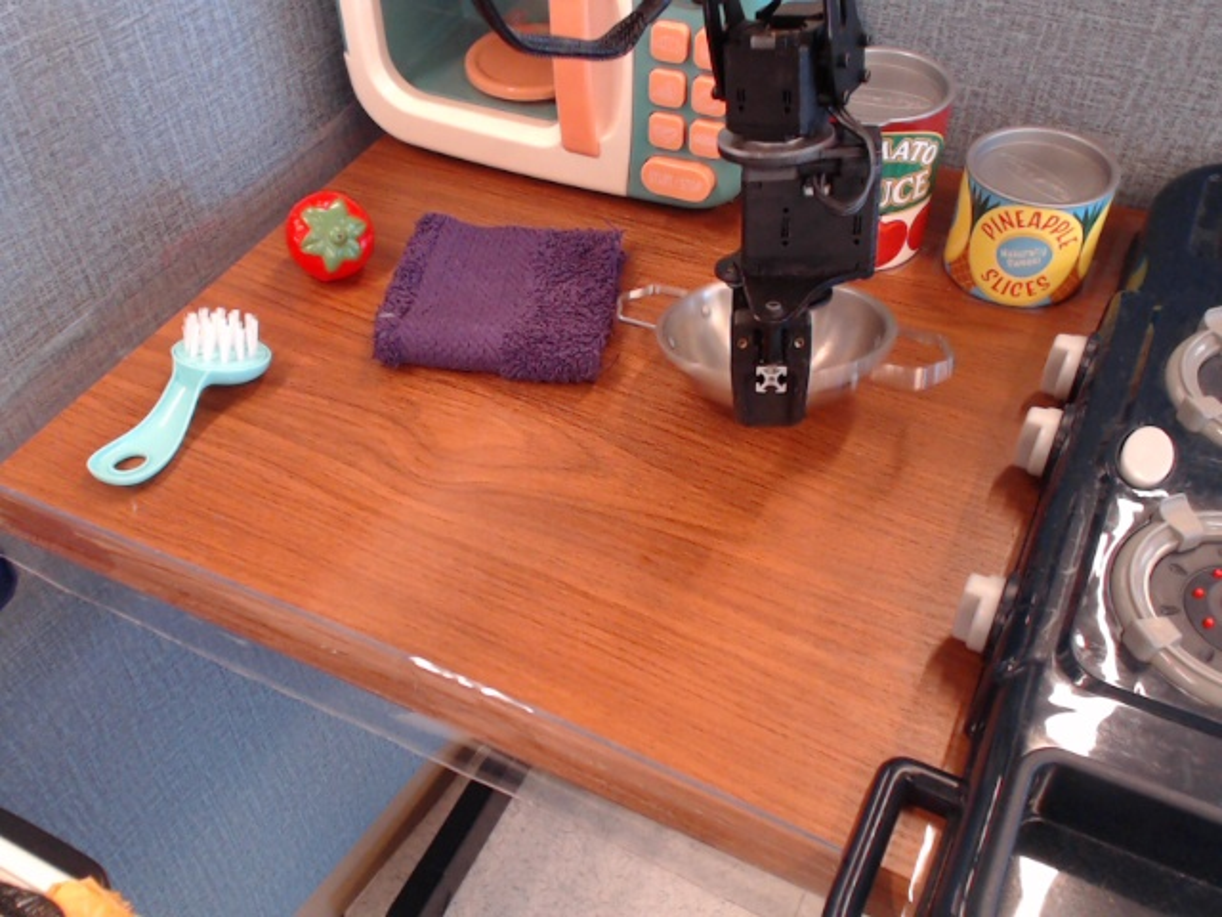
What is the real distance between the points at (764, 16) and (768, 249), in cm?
8.0
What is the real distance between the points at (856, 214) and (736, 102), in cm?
5.6
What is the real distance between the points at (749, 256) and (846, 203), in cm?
3.8
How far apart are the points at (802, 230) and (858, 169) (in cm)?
2.8
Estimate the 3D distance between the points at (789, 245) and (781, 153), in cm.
3.5
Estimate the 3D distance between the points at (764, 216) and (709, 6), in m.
0.072
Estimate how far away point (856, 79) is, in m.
0.403
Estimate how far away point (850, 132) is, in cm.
40.2
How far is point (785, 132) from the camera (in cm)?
39.0
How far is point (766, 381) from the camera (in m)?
0.399
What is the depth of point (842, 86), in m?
0.389
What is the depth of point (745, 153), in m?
0.391
